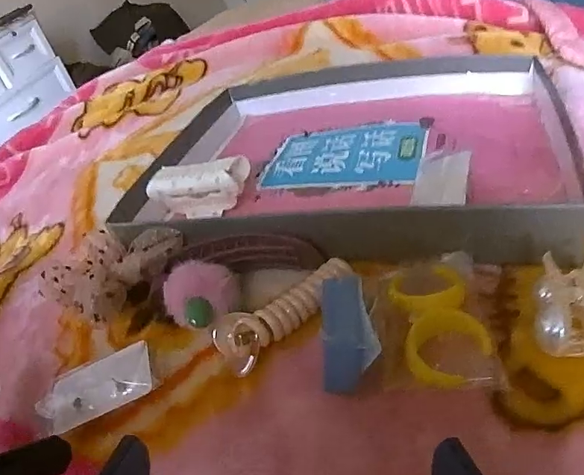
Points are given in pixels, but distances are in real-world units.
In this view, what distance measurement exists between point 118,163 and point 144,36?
6.154 feet

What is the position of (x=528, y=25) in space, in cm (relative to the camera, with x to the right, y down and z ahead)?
(26.8, -26.0, 44.3)

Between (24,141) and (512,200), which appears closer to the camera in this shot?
(512,200)

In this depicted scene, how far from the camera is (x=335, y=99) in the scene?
43.1cm

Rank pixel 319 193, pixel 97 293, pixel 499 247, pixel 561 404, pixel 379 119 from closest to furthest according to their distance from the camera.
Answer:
pixel 561 404, pixel 499 247, pixel 97 293, pixel 319 193, pixel 379 119

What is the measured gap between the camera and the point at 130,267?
0.266 metres

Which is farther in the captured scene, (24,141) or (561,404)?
(24,141)

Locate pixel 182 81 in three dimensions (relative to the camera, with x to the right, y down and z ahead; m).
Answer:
(-0.165, -0.245, 0.667)

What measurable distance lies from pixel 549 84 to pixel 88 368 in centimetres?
36.7

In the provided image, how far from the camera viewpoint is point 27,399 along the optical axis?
0.240 m

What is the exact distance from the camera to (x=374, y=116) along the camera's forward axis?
389 mm

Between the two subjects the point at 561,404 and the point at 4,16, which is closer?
the point at 561,404

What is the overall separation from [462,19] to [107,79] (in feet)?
1.908

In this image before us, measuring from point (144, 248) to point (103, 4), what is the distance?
2.466 m

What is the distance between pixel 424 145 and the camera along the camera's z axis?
32.3 centimetres

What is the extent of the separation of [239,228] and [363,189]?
92 millimetres

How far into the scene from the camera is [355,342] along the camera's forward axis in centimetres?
16.9

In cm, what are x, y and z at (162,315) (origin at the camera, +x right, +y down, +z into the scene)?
(-7.7, 4.4, 26.0)

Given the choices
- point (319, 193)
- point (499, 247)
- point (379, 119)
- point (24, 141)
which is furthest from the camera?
point (24, 141)

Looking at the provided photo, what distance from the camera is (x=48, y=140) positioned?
63.4cm

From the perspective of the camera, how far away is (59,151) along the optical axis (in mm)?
592

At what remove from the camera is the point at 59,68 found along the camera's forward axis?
5.005 ft

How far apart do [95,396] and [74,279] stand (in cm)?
9.9
